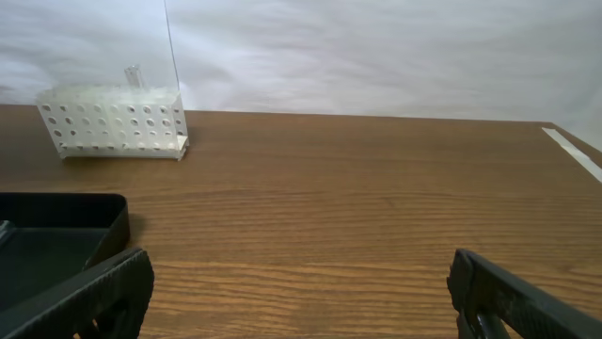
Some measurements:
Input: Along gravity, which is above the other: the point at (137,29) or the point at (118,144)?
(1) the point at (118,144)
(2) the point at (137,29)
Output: 2
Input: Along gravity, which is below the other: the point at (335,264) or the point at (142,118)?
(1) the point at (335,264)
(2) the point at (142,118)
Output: 1
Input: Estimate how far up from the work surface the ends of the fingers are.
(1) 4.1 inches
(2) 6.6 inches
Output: 2
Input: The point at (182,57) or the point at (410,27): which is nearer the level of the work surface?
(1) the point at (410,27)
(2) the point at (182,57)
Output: 2
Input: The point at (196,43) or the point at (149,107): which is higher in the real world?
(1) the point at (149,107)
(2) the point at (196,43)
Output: 2
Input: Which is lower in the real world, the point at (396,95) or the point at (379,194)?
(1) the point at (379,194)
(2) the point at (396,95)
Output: 1
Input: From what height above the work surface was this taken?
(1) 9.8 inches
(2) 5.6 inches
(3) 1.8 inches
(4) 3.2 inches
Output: 1
